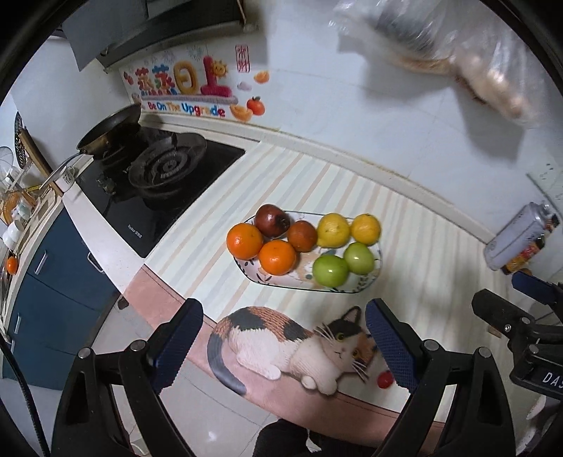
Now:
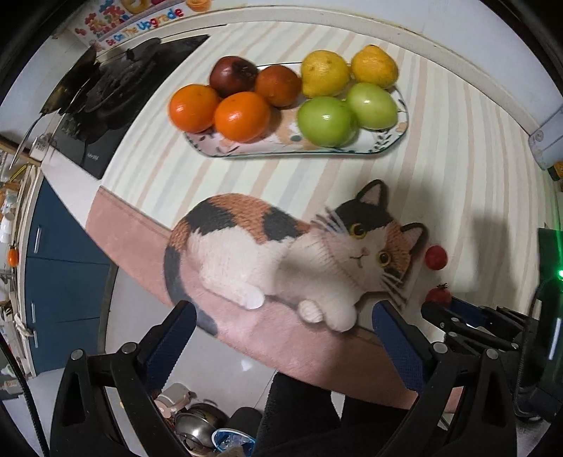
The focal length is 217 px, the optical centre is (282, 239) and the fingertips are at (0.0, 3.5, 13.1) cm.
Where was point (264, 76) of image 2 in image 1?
[295, 231]
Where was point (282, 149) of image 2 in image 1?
[300, 285]
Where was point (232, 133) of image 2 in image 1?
[271, 270]
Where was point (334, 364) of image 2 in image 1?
[321, 414]
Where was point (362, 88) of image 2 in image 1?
[356, 248]
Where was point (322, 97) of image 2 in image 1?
[329, 253]
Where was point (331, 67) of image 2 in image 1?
[339, 231]
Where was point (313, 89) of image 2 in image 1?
[324, 243]
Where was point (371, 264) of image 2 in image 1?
[347, 356]
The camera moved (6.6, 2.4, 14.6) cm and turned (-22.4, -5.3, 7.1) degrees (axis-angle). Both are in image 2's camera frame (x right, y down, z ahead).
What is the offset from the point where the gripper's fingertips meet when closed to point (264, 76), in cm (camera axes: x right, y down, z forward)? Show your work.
In image 1: (295, 231)
Lens distortion: too large to triangulate
Depth ≈ 19.1 cm
Right of the camera ≈ -2.1 cm
Down from the camera ≈ -18.2 cm
Offset = (right, down, depth) − fingertips = (-2.1, -18.2, 19.1) − (0.0, 3.5, 13.1) = (-2.1, -21.7, 6.0) cm
Is that point where the fingertips would close? no
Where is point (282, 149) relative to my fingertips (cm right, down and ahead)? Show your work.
In image 1: (300, 285)
Lens distortion: too large to triangulate
Depth ≈ 21.4 cm
Right of the camera ≈ 0.0 cm
Down from the camera ≈ -9.5 cm
Offset = (right, down, depth) − fingertips = (0.0, -9.5, 21.4) − (0.0, 3.5, 13.1) = (0.0, -13.0, 8.3) cm
Is that point where the fingertips would close? no
